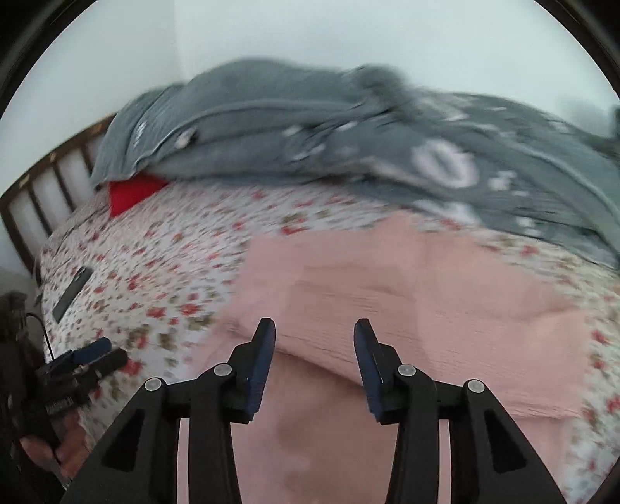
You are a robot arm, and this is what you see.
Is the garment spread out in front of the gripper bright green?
No, it's pink.
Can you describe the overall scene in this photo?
A gripper with two dark fingers is held over a bed with a flower-patterned sheet, where a piece of pink clothing is spread out. A bulky grey-blue blanket is bunched up at the back near a pale wall. Part of another dark gripper device and a hand can be seen at the left edge.
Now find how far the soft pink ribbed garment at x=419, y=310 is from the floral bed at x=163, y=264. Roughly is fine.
36 cm
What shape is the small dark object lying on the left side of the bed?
Thin and rectangular.
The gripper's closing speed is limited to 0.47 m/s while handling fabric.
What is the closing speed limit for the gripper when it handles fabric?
The closing speed limit is 0.47 m/s.
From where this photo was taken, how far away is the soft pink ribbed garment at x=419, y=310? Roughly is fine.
21 cm
